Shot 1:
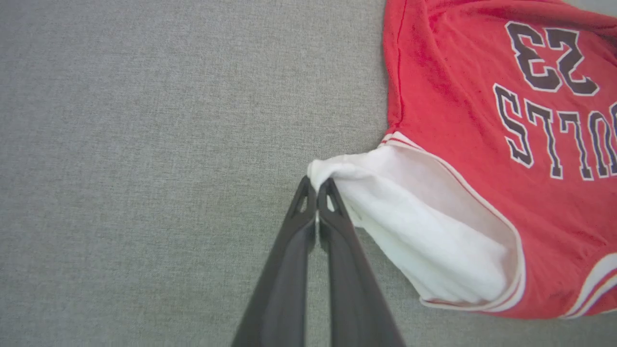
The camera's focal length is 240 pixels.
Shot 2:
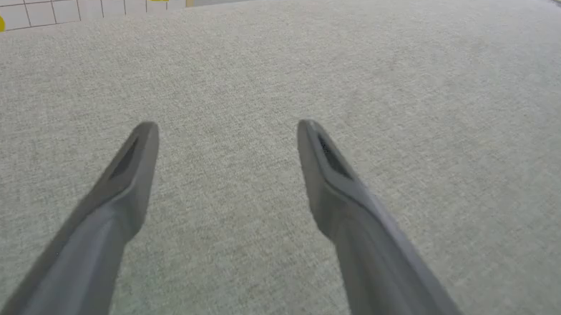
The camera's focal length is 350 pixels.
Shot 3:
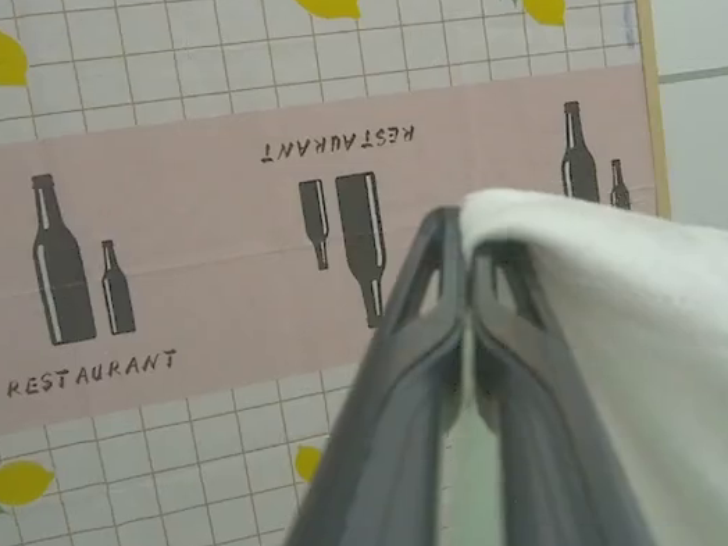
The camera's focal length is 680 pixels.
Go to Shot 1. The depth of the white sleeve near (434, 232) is 0.120m.
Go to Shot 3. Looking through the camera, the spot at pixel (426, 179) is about 0.786m away.
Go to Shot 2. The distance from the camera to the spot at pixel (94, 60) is 0.195m.
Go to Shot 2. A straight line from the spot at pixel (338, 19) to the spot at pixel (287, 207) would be 0.215m long.
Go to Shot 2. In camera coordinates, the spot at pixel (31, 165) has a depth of 0.130m.
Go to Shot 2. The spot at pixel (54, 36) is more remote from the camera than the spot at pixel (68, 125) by 0.066m.
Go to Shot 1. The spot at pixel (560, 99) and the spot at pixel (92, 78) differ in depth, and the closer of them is the spot at pixel (92, 78).
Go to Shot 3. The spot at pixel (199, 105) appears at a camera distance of 0.751m.
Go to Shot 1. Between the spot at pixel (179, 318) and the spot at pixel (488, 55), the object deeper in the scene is the spot at pixel (488, 55).
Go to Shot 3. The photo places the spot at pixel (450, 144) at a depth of 0.779m.
